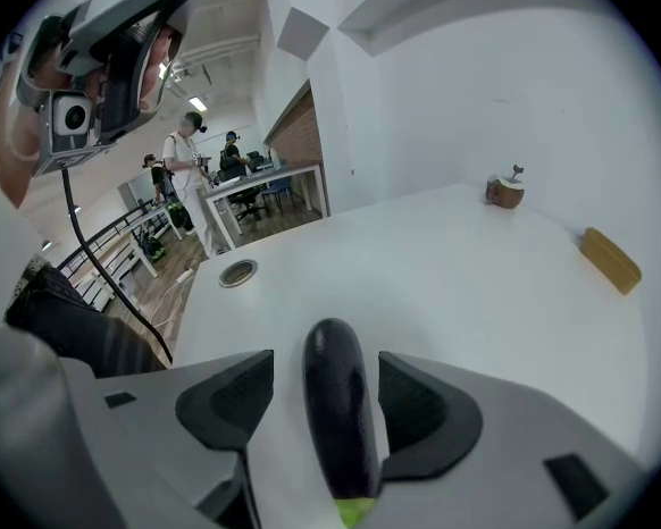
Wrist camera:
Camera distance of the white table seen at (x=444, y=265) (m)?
Roughly 0.211 m.
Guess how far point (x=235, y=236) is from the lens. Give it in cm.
It's about 227.8 cm away.
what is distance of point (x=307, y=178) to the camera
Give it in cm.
I'd say 230.5 cm.
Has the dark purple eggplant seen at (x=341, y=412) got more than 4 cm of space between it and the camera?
yes
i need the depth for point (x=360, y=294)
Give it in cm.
Looks like 19.3 cm.
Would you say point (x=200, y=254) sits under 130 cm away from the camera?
no
